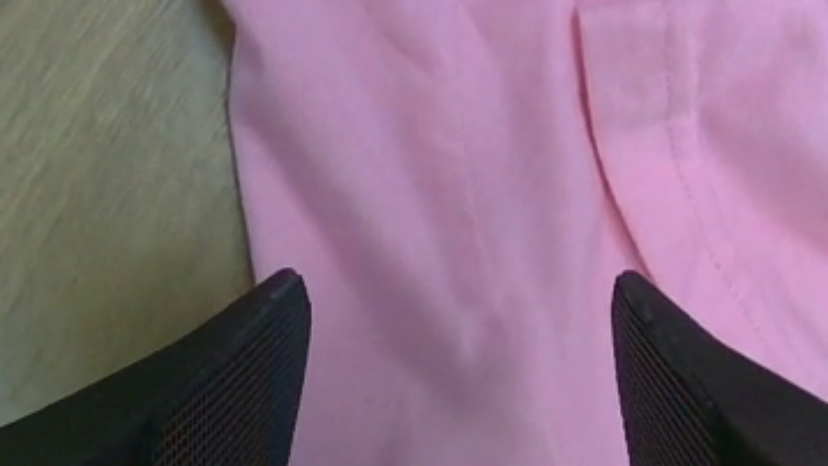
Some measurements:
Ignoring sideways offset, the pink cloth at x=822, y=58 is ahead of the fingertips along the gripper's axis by 5.5 cm.
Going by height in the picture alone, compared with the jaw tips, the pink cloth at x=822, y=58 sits higher.
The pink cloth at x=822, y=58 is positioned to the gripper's right.
